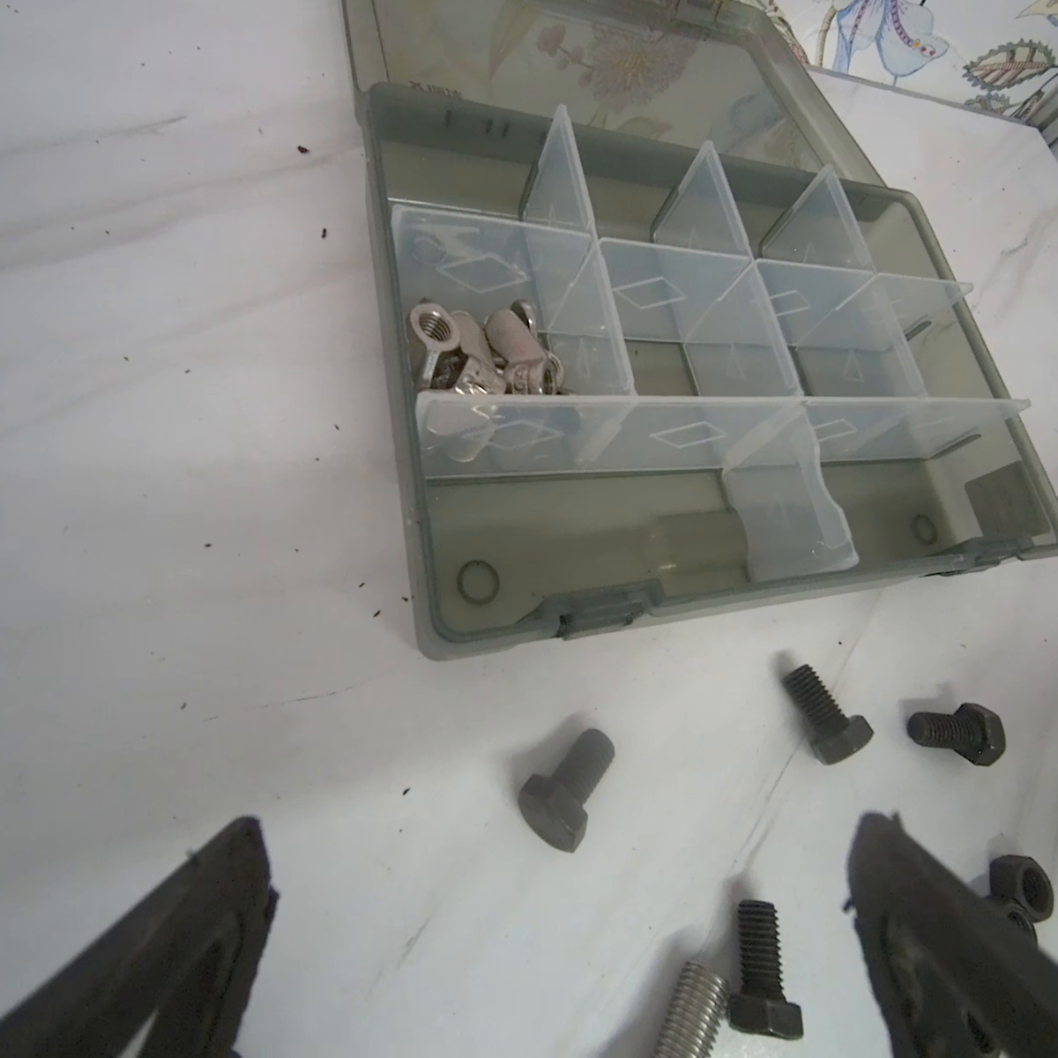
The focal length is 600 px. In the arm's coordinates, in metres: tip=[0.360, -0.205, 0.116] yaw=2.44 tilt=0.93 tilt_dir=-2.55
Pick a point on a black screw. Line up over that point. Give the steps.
Black screw: pixel (555, 795)
Spot straight below the gripper: (438, 827)
Gap right in the image ≈ 0.031 m
Gap up in the image ≈ 0.008 m
Image right, in the arm's axes = (cos(yaw), sin(yaw)) = (cos(2.44), sin(2.44)) = (-0.764, 0.645)
Image up, in the arm's axes = (-sin(yaw), cos(yaw)) = (-0.645, -0.764)
Move = gap right * image right + gap up * image up = 0.031 * (-0.764, 0.645) + 0.008 * (-0.645, -0.764) = (-0.029, 0.014) m
Goal = tip + move = (0.360, -0.205) + (-0.029, 0.014) = (0.331, -0.191) m
Length of the move = sqrt((-0.029)^2 + 0.014^2) = 0.032 m
Lined up already (within 0.02 m)? 0.032 >= 0.02, so no
